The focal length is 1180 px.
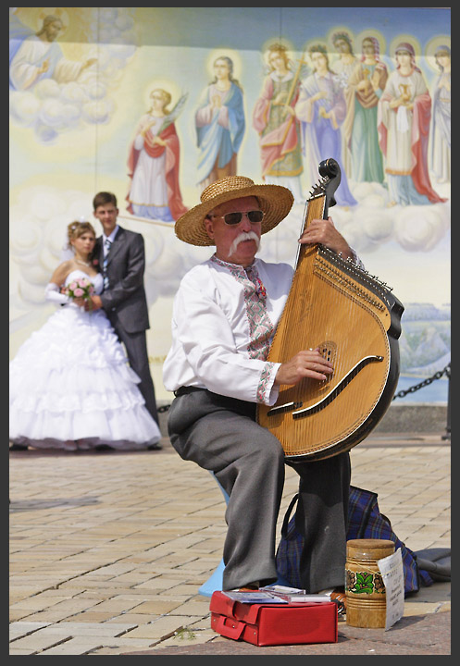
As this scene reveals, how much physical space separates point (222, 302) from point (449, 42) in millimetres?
10671

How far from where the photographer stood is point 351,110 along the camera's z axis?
14.2 m

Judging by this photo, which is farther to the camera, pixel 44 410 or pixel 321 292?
pixel 44 410

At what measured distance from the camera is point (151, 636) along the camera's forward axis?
4230 mm

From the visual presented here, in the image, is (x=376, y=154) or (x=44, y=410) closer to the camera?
(x=44, y=410)

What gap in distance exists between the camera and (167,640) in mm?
4168

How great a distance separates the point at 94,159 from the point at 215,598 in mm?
10088

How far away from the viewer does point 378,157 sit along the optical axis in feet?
46.7

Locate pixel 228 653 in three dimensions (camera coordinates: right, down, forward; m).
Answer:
(-0.01, 1.06, 3.89)

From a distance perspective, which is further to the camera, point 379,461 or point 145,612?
point 379,461

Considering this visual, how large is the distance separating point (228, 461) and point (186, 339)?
489 millimetres

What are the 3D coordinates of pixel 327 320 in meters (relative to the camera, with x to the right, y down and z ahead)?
(0.36, -0.05, 4.31)

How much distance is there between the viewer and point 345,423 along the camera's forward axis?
414 centimetres

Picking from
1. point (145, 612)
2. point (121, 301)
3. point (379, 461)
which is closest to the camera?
point (145, 612)

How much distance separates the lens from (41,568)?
221 inches

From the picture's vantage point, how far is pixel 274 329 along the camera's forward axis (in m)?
4.65

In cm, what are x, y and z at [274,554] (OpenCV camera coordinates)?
(16, 79, 421)

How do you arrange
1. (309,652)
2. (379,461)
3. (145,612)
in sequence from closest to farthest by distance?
(309,652) < (145,612) < (379,461)

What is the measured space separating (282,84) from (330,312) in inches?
399

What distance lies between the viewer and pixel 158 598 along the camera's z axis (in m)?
4.91

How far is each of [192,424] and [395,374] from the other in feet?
2.93

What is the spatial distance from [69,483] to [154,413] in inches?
131

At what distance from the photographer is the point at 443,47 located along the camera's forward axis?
14.3 m
